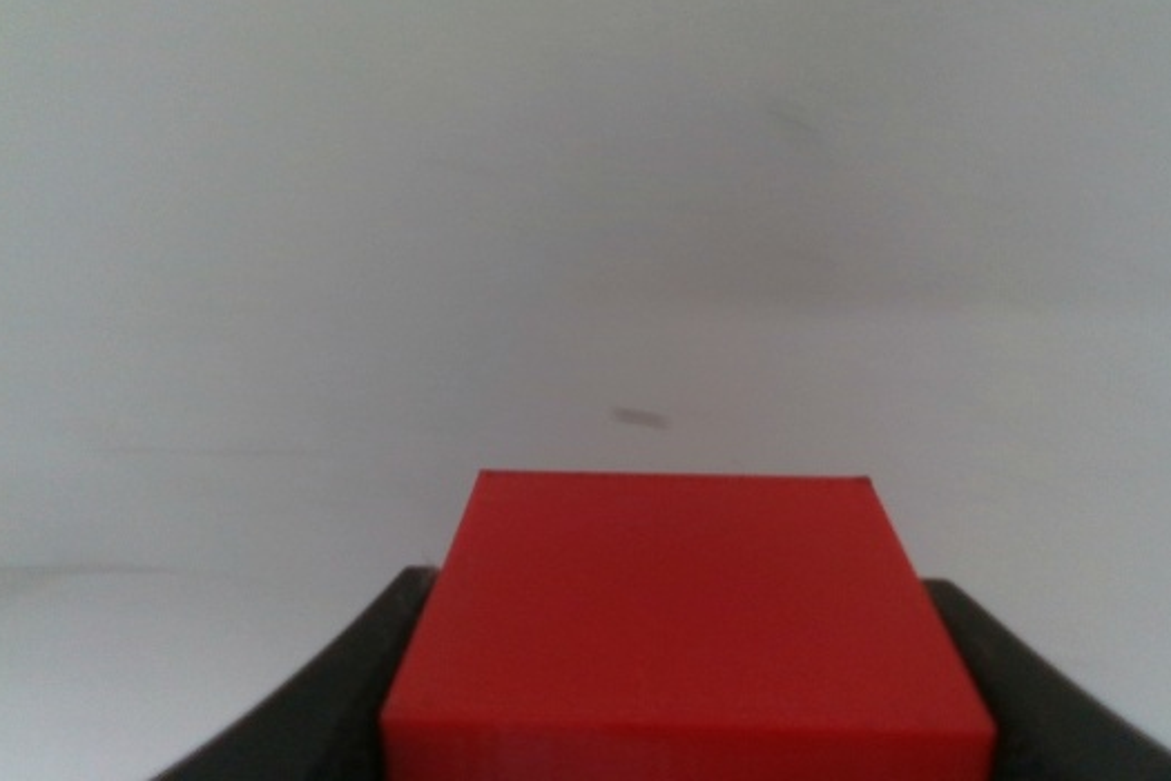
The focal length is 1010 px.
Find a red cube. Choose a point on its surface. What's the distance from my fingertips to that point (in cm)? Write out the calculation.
Where the fingertips would meet: pixel (672, 647), depth ≈ 11.9 cm
Red cube: pixel (683, 628), depth ≈ 9.6 cm
Ahead = object depth − fingertip depth = 9.6 − 11.9 = -2.3 cm
Right of the fingertips ≈ 0.0 cm
Down from the fingertips ≈ -0.8 cm
Total distance = √(ahead² + right² + down²) = √((-2.3)² + 0.0² + (-0.8)²) = 2.4 cm
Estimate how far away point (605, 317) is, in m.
0.189
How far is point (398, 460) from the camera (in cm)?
20.0
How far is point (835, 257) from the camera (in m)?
0.184
